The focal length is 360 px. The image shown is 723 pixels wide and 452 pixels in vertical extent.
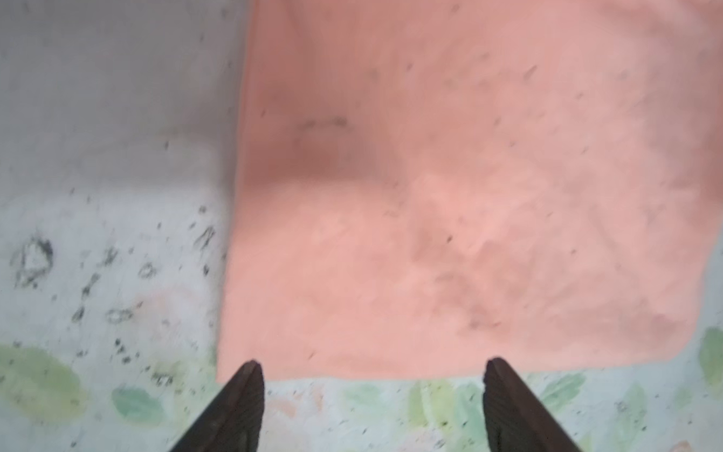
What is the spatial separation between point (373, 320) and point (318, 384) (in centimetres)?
4.2

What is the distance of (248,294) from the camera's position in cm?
16.0

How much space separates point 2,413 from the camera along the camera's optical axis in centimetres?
15.4

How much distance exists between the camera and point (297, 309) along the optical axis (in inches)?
6.48

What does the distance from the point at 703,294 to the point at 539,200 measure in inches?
7.21

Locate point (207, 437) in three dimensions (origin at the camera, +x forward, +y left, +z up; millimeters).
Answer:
(75, 29, -37)

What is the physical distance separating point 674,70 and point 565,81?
0.06 meters

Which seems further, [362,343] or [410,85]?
[362,343]

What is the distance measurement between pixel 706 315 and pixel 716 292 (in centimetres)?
1.7

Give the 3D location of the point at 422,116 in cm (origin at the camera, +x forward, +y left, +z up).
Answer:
(14.2, -2.5, 4.2)

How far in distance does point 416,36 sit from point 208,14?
0.08 m

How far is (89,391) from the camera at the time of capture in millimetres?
160

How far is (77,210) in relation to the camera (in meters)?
0.14

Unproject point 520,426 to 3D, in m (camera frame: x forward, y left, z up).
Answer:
(0.078, -0.032, -0.038)

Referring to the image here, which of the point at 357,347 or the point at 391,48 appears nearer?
the point at 391,48

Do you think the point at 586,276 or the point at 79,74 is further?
the point at 586,276

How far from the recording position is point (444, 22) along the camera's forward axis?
13.0 cm

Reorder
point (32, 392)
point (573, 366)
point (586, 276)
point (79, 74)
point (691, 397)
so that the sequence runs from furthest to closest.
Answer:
point (691, 397), point (573, 366), point (586, 276), point (32, 392), point (79, 74)

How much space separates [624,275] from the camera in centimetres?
18.7

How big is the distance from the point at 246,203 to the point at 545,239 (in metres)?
0.13

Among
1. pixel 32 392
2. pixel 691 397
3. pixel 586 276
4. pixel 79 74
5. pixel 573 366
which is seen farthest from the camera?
pixel 691 397

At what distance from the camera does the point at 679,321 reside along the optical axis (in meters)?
0.22

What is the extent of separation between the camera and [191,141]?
14.0 cm
